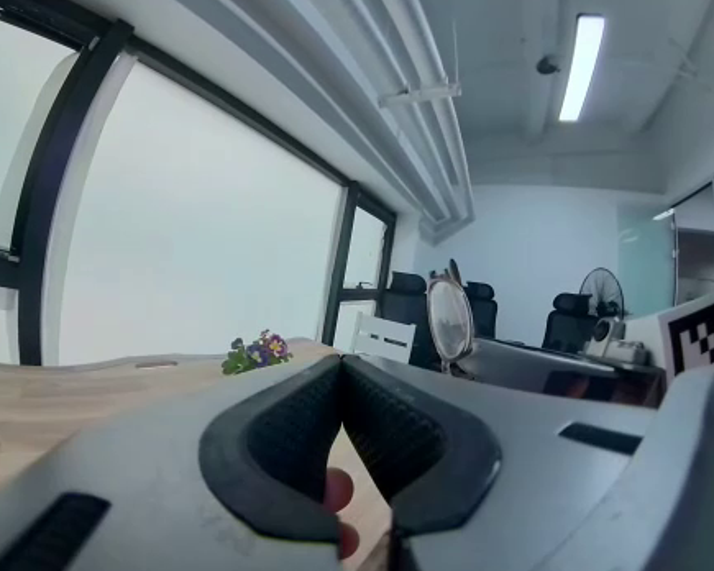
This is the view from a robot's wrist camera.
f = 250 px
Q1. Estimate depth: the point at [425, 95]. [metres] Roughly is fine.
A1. 0.9 metres

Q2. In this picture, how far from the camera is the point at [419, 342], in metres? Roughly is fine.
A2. 2.1 metres

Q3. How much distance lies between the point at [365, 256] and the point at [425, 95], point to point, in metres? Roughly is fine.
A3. 1.5 metres

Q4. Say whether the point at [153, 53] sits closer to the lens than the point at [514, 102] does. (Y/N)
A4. Y

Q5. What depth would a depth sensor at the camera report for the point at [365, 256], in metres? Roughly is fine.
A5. 2.3 metres

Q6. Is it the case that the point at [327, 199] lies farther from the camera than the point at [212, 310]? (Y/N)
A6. Y

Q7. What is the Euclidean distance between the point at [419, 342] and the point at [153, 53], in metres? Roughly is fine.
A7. 2.4 metres

